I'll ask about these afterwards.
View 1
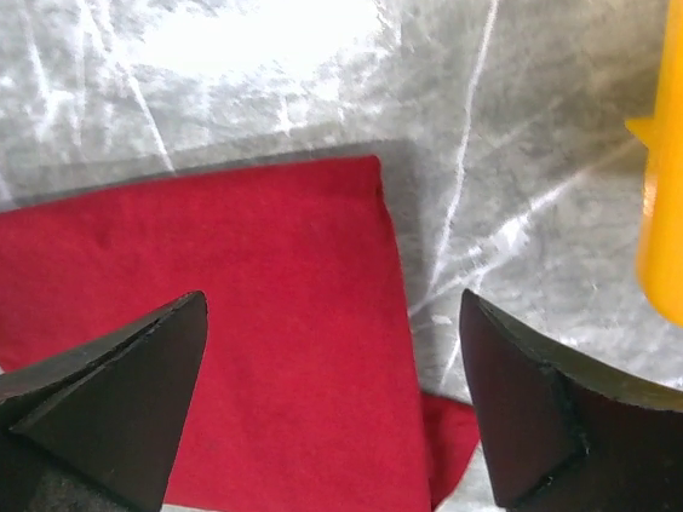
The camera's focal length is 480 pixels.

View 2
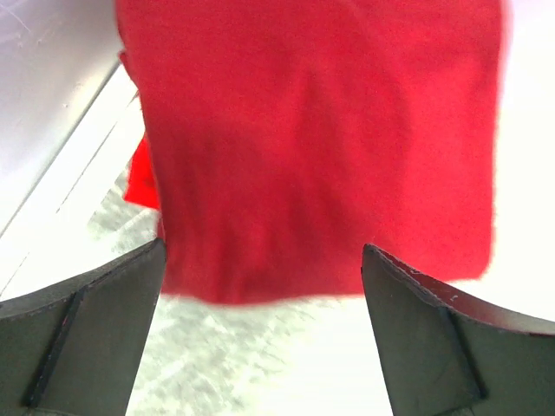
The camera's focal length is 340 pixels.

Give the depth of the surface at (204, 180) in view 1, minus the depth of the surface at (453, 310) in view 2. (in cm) 12.2 cm
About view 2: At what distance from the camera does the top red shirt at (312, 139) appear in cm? 22.4 cm
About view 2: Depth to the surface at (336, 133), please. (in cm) 22.9 cm
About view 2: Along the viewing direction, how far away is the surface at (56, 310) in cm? 7.7 cm
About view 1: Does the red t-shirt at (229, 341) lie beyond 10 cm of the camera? yes
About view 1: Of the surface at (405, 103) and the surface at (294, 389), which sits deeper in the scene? the surface at (294, 389)
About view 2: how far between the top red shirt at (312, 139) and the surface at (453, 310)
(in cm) 16.3 cm
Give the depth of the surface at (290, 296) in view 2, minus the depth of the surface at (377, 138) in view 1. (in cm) 3.4 cm
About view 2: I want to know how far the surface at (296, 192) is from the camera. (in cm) 22.3 cm
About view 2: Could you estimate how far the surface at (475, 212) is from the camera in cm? 26.3 cm
